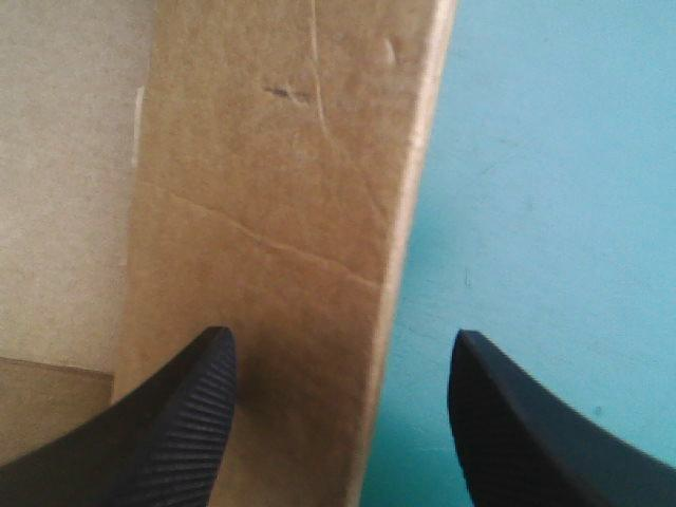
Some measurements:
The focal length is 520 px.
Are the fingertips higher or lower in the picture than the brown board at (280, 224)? Lower.
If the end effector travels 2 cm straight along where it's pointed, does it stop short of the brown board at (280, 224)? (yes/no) No.
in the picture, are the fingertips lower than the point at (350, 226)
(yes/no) Yes.
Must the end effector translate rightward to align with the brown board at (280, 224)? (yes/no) No.
